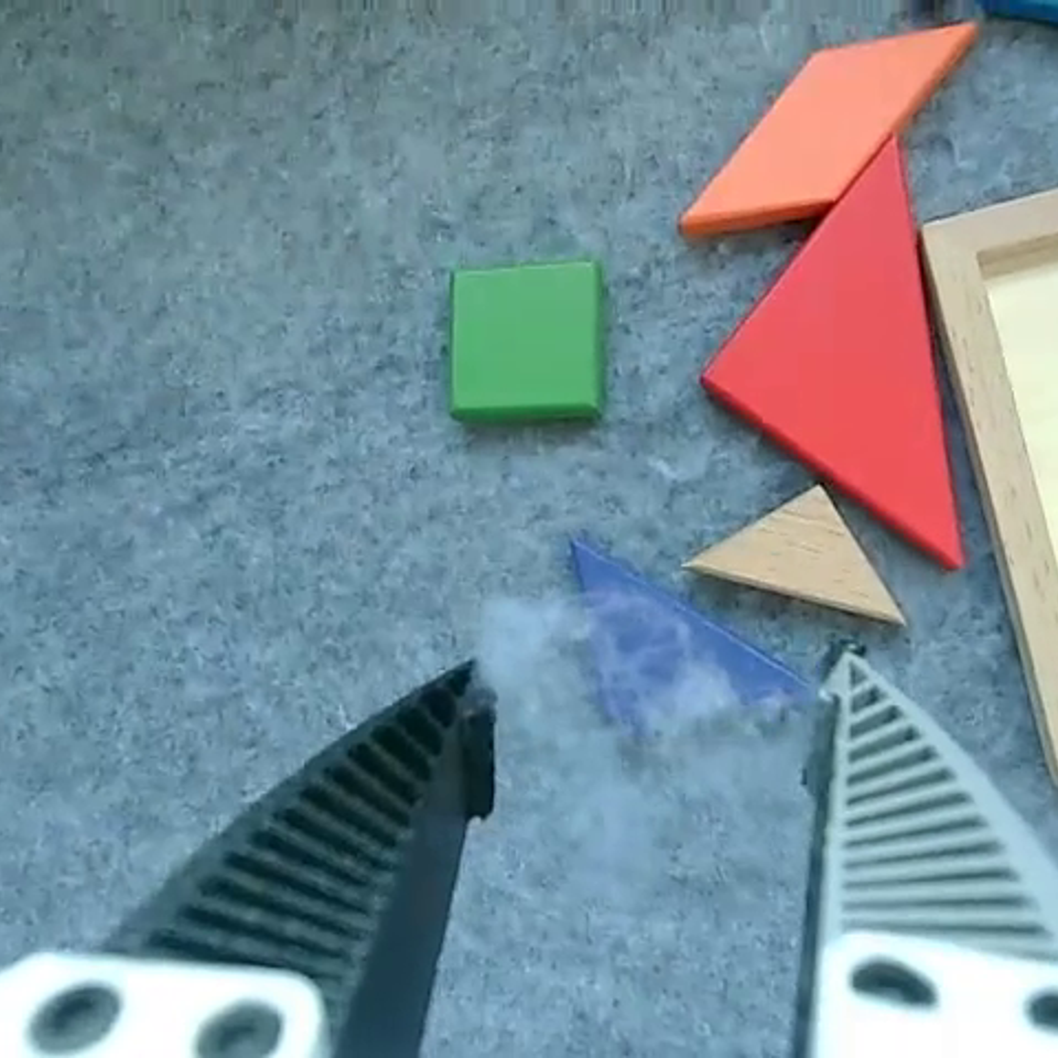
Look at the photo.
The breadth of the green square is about 36 mm.
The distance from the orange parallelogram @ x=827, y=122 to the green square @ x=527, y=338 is 80 mm.
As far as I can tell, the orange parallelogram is 217 mm from the camera.
